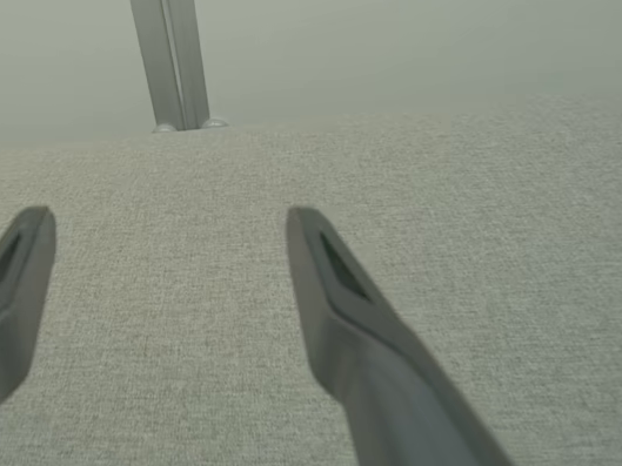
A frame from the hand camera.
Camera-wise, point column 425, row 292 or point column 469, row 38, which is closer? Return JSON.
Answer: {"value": "point column 425, row 292"}
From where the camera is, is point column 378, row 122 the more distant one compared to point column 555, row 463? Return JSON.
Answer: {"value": true}
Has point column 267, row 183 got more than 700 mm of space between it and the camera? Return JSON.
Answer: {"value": false}
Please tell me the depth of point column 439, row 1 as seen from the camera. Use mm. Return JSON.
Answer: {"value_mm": 680}
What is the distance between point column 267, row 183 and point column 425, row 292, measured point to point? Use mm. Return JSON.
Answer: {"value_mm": 121}
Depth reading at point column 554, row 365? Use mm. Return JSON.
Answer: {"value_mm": 255}
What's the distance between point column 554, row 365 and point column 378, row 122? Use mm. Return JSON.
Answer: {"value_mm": 227}
